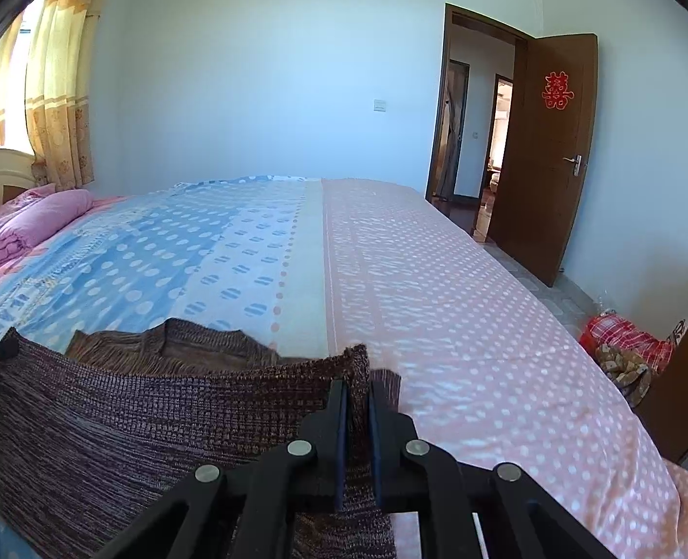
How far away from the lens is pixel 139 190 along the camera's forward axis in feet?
6.493

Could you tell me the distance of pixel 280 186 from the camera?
3.628 ft

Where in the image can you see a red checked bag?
[628,342]

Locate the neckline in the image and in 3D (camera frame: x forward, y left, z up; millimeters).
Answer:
(194,342), at (319, 179, -70)

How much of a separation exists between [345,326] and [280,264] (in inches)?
7.58

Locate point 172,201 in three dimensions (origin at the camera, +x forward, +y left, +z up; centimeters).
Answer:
(94.3, 62.4, 29.9)

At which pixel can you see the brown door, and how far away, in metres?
[545, 156], 1.781 metres

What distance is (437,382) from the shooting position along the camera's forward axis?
28.3 centimetres

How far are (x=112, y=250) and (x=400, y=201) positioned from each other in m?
0.876

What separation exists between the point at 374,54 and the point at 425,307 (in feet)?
7.043

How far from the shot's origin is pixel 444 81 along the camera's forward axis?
6.008 ft

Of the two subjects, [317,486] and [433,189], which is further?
[433,189]

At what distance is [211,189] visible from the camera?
1.093 metres

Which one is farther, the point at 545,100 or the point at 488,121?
the point at 488,121

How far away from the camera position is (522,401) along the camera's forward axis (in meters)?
0.255

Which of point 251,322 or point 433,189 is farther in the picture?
point 433,189

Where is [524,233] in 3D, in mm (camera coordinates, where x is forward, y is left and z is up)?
(2125, -1469, 411)

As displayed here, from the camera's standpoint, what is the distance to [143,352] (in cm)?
28.8

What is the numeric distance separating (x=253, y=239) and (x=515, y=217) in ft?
7.707

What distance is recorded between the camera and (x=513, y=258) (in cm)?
226.1
